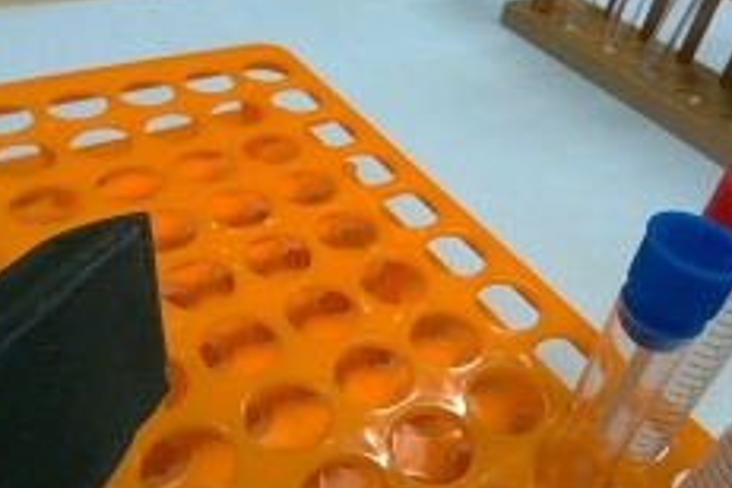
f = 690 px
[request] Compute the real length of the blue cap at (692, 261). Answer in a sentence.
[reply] The estimated length of the blue cap at (692, 261) is 2 cm.
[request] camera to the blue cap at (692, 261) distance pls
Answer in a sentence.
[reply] From the lens, the blue cap at (692, 261) is about 11 cm away.
